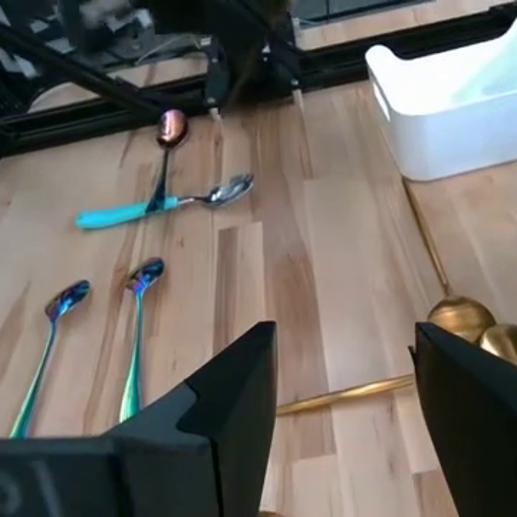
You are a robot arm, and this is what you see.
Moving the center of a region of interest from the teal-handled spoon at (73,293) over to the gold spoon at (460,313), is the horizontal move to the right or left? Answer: right
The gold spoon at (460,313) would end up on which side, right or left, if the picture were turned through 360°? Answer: right
